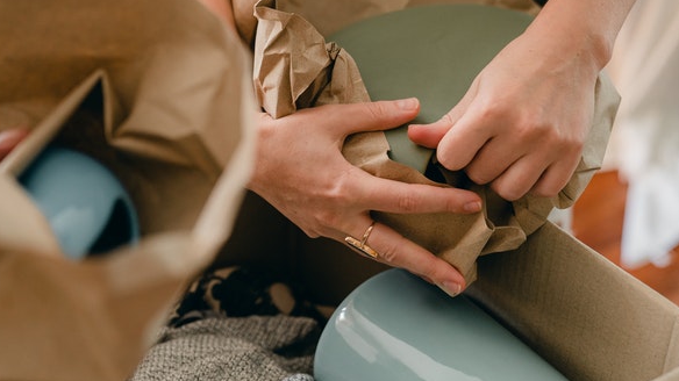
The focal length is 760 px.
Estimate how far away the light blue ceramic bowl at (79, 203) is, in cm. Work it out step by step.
Edges: (48, 147), (113, 251)
Actual size ≈ 5.7 cm
Size in pixels = √((113 − 48)² + (251 − 147)²) = 123 px
Distance from the camera = focal length × actual size / size in pixels = 760 × 5.7 / 123 = 35.2 cm
